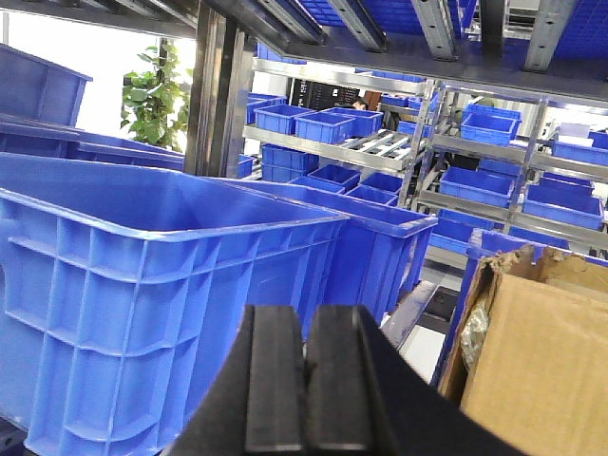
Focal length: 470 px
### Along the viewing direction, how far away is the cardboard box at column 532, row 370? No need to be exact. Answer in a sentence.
The cardboard box at column 532, row 370 sits about 29 cm away.

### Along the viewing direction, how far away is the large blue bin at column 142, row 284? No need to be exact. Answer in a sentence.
The large blue bin at column 142, row 284 sits about 28 cm away.

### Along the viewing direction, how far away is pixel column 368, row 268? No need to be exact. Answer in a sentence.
Pixel column 368, row 268 sits about 65 cm away.

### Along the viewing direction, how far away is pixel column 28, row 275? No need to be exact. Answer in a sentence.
Pixel column 28, row 275 sits about 31 cm away.

